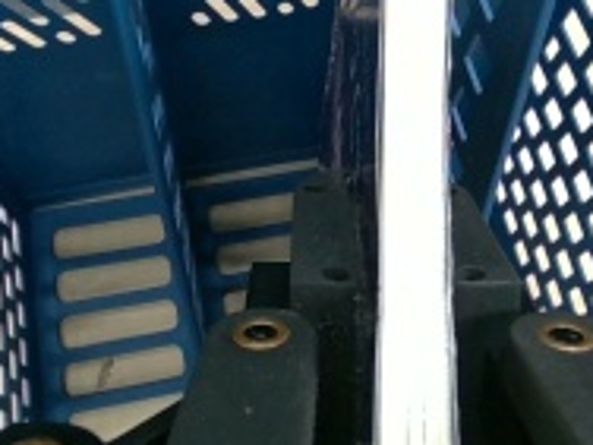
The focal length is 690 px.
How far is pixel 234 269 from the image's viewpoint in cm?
37.0

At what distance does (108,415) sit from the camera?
0.34m

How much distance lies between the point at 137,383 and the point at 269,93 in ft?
0.52

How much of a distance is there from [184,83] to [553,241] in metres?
0.19

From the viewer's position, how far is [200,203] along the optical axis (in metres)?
0.38

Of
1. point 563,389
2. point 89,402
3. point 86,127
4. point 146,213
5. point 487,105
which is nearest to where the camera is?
point 563,389

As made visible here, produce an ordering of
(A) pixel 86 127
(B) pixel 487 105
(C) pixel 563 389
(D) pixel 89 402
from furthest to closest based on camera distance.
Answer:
(D) pixel 89 402 → (A) pixel 86 127 → (B) pixel 487 105 → (C) pixel 563 389

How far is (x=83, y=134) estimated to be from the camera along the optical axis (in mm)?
318

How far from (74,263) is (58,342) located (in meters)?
0.04

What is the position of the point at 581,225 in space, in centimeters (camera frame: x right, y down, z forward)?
(12.4, 0.1, 29.2)

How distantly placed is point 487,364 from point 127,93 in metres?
0.24

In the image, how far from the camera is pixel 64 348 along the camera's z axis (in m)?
0.35

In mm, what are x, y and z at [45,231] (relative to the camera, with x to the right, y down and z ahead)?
(-132, 5, 366)

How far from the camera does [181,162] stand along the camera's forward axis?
0.36 meters

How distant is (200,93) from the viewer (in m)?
0.31

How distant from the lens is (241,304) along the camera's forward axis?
36.3 cm

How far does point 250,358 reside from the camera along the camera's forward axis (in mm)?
71

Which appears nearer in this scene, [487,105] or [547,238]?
[487,105]

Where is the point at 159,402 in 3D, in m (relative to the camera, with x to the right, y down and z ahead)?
(-0.067, 0.088, 0.343)

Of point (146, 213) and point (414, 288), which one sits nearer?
point (414, 288)

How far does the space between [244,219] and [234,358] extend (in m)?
0.31

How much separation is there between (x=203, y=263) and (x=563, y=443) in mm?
318

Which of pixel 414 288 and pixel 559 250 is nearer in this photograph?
pixel 414 288
